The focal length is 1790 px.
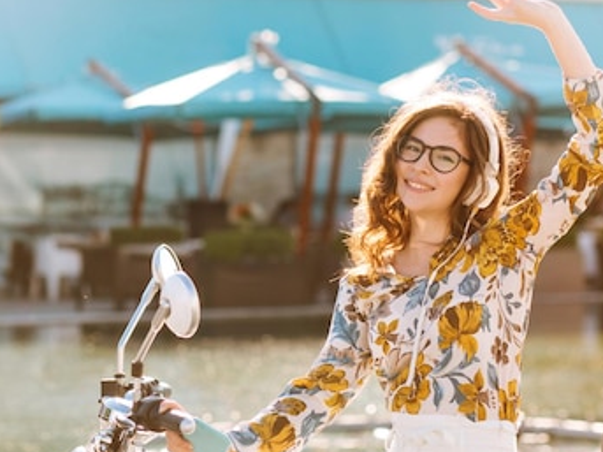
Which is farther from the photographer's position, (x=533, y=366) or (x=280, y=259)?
(x=280, y=259)

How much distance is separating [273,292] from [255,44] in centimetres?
336

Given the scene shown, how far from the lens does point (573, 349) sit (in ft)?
47.2

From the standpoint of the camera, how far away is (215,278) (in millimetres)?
19114

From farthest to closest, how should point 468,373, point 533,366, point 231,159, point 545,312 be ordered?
point 231,159 → point 545,312 → point 533,366 → point 468,373

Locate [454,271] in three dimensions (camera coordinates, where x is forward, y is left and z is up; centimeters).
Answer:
(316, -27, -8)

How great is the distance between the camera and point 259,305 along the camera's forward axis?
19.3 meters

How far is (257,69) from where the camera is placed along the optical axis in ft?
68.5

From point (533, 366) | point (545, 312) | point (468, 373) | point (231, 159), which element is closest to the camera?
point (468, 373)

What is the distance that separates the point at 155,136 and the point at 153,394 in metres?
22.5

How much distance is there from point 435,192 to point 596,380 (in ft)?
29.7

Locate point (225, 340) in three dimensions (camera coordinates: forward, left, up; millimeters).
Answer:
(15591, 659, -997)

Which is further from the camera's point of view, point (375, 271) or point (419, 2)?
point (419, 2)

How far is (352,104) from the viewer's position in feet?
65.1

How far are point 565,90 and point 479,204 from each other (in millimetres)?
284

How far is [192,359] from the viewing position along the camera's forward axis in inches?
539

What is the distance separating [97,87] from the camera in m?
22.3

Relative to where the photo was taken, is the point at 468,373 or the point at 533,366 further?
the point at 533,366

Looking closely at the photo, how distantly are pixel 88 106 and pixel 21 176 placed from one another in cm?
369

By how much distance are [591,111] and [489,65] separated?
18873 millimetres

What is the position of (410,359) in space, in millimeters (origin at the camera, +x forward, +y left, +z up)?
(3137, -191, -234)

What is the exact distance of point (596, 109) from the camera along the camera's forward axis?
3.29 m

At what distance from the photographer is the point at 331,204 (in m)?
21.3
